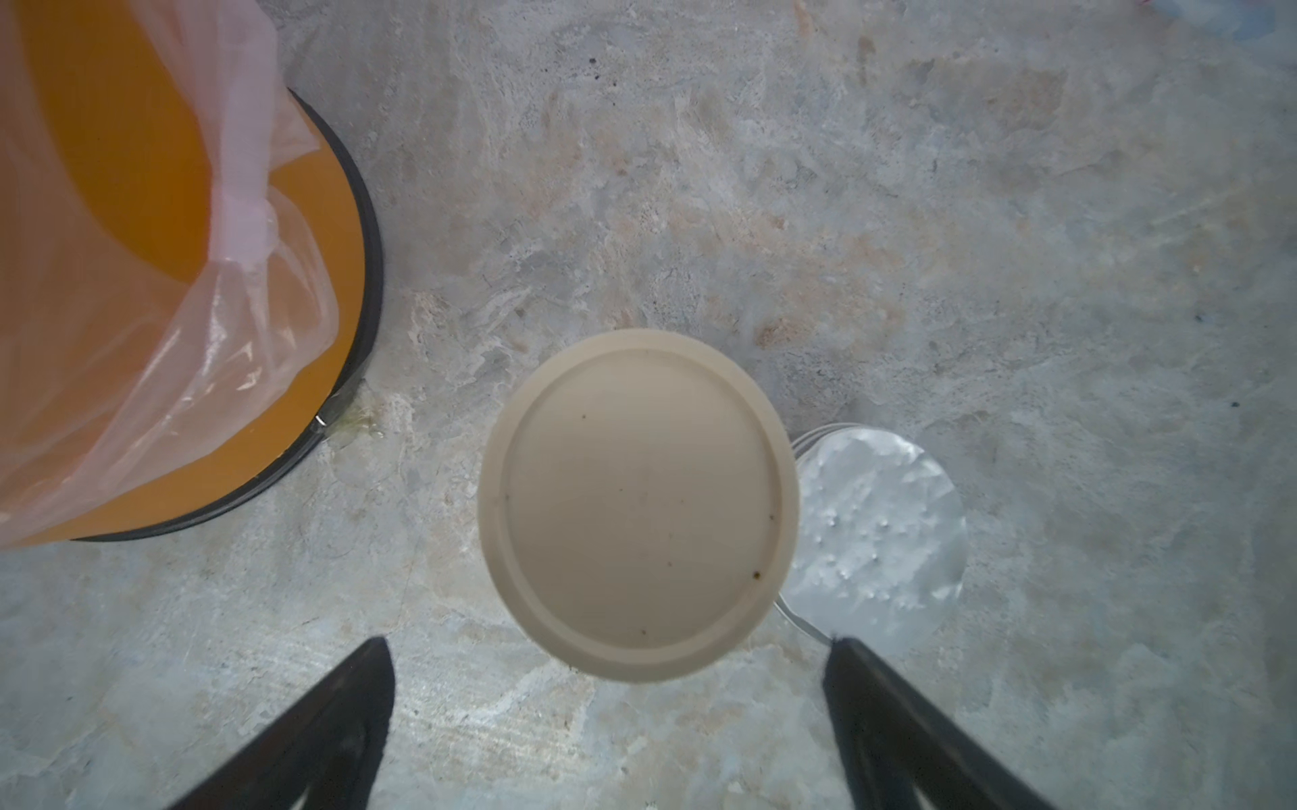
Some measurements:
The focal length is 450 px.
lens-to-silver lid at (878,532) distance ... 17.9 cm
camera-to-beige lid at (639,506) distance ... 11.2 cm
breadth of the beige lid at (639,506) ... 7.9 cm
